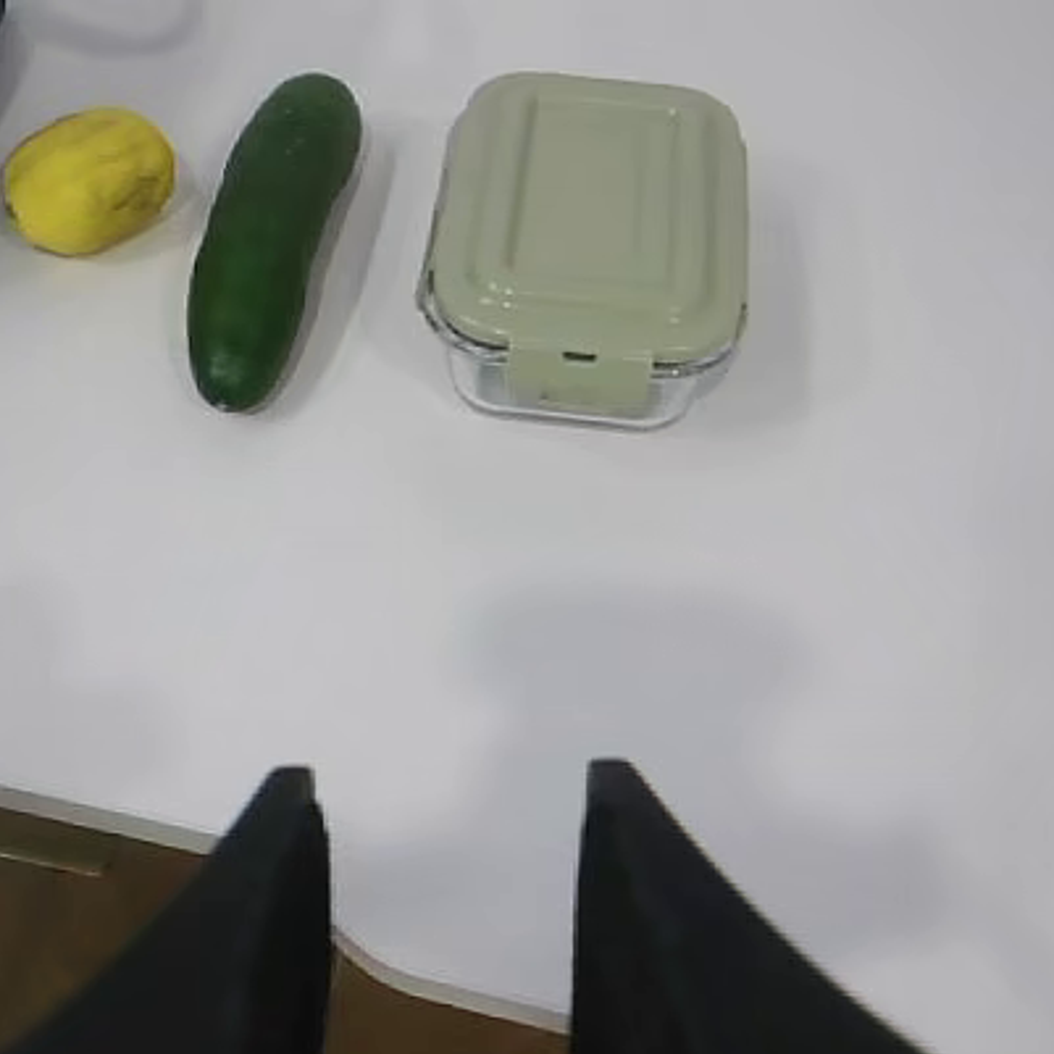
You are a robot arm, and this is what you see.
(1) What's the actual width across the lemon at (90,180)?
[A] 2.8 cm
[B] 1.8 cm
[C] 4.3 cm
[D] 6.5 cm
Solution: D
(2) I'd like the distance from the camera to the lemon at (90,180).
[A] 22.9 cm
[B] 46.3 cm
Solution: B
